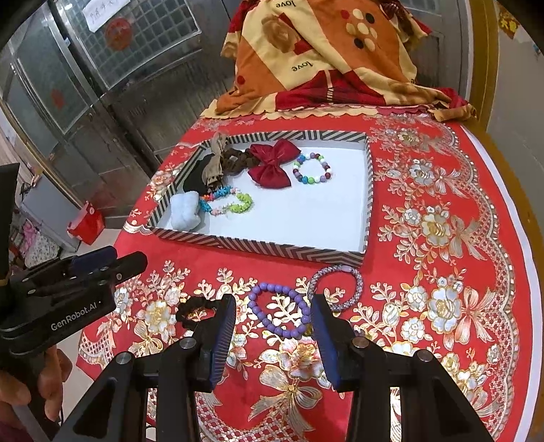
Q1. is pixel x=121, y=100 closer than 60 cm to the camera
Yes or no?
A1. No.

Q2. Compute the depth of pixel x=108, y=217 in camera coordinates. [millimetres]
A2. Roughly 1998 mm.

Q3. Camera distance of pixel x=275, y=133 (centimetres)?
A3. Roughly 38.5 cm.

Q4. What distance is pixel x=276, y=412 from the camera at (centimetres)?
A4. Roughly 16.1 cm.

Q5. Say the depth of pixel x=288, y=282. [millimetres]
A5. Roughly 250 mm.

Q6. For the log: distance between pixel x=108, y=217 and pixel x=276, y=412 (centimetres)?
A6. Roughly 261.6 cm.

